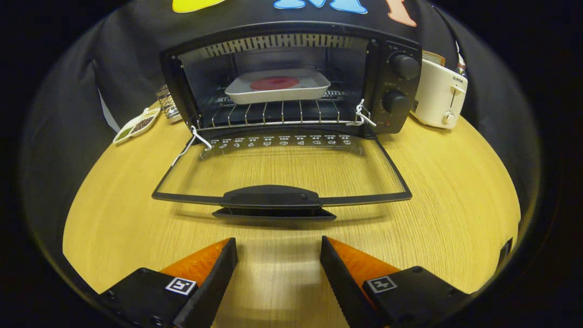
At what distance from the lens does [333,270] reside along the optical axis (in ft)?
0.334

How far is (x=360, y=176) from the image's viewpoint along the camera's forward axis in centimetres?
20.5

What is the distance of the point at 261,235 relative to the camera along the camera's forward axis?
0.158m

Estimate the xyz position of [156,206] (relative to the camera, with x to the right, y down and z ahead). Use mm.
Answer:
(-182, 64, 183)

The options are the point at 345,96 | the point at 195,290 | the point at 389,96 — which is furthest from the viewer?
the point at 345,96

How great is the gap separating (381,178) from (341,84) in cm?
20.8

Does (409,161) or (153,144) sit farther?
(153,144)

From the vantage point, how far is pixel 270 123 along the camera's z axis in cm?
21.8

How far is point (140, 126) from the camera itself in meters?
0.352

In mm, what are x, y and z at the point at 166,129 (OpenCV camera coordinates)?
(-283, -96, 324)

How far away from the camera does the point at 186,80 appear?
0.621 feet

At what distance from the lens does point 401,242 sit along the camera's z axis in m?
0.139

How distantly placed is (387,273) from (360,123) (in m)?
0.184

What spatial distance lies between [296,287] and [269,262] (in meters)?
0.037

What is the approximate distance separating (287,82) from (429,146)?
0.902ft

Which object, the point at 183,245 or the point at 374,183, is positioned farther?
the point at 374,183

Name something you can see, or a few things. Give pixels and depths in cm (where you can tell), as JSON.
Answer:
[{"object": "toaster oven", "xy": [288, 80], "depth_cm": 25.0}, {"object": "wooden table", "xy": [444, 189]}, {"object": "glass door", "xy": [282, 169]}, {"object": "white toaster", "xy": [439, 94]}]

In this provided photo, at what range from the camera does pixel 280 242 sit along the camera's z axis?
0.152 m
